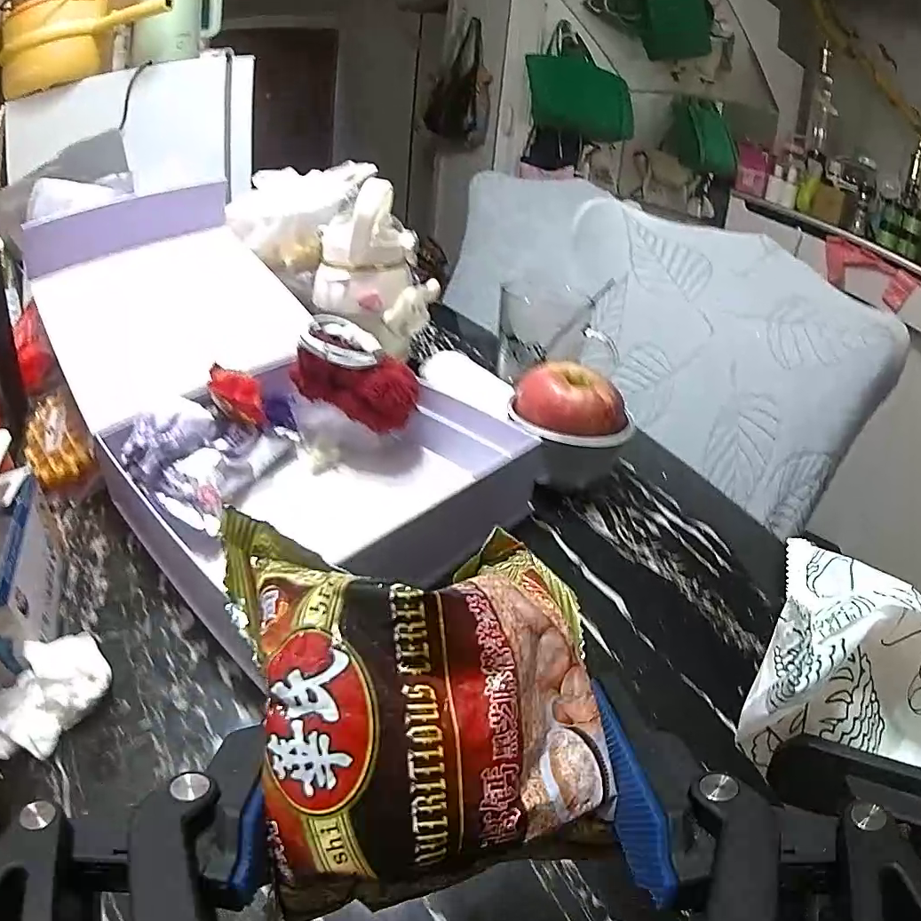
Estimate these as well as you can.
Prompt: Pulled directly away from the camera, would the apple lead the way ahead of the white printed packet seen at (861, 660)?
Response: yes

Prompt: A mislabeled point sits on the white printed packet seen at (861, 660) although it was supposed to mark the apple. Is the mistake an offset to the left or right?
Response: right

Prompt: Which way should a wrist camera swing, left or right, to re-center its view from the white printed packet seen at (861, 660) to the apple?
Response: left

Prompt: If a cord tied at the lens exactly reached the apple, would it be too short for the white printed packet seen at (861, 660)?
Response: no

